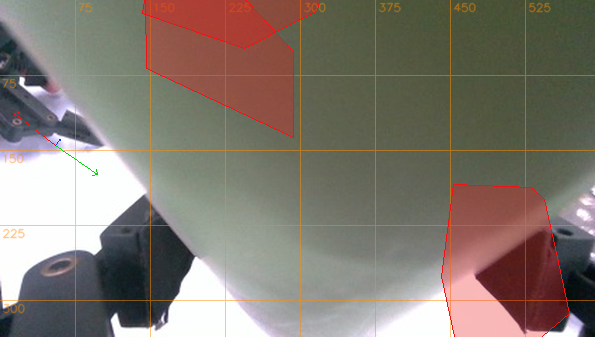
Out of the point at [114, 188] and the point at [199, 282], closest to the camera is the point at [199, 282].
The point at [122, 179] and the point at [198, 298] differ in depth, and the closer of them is the point at [198, 298].
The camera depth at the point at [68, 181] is 26.6 centimeters.
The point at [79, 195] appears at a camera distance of 25.7 centimeters.
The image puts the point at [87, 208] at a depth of 24.9 centimeters.
